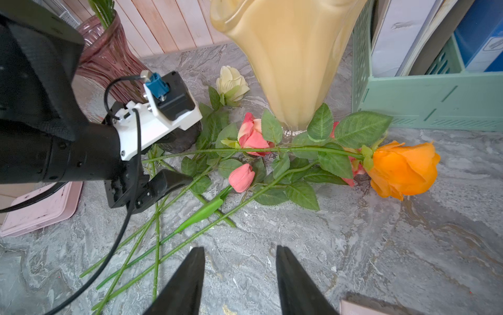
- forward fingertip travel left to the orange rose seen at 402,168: 11 centimetres
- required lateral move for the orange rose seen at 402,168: right
